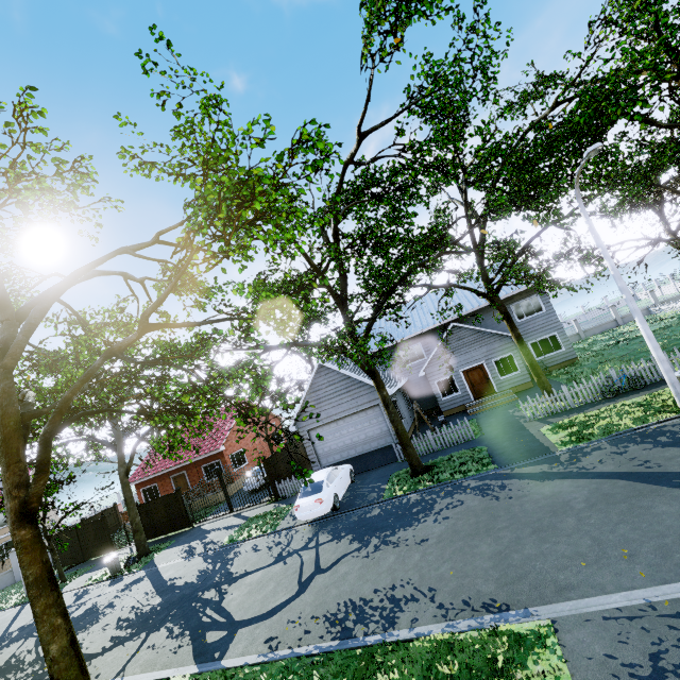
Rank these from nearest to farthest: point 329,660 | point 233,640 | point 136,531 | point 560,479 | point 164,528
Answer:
point 329,660 → point 233,640 → point 560,479 → point 136,531 → point 164,528

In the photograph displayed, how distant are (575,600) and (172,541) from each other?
2146 cm

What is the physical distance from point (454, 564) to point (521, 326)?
20.8 meters

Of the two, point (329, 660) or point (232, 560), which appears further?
point (232, 560)

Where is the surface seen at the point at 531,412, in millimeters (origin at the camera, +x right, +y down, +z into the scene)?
(9563, 3629, 16953)

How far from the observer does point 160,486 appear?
96.2 ft

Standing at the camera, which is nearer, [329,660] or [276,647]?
[329,660]

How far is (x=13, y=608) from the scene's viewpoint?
2019 cm

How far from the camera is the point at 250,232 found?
22.5ft

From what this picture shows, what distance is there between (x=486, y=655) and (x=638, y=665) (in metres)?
2.03

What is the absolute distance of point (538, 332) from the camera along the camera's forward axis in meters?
24.6

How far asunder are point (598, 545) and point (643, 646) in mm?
2431

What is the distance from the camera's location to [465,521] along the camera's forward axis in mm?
9789

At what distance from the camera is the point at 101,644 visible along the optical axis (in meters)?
11.2

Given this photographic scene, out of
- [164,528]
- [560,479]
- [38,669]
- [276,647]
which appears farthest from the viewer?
[164,528]

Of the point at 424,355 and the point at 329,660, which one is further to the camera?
the point at 424,355

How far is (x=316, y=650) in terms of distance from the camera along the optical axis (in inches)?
279

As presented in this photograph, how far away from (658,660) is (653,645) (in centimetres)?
25

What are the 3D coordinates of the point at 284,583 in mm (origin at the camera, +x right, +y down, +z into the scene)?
(-1702, 7441, 10375)

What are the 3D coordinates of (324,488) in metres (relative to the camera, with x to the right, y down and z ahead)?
(-0.67, 6.41, 14.70)

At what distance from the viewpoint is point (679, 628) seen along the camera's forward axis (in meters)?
4.77

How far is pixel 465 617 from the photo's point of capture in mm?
6480

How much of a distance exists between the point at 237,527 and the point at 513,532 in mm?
14474
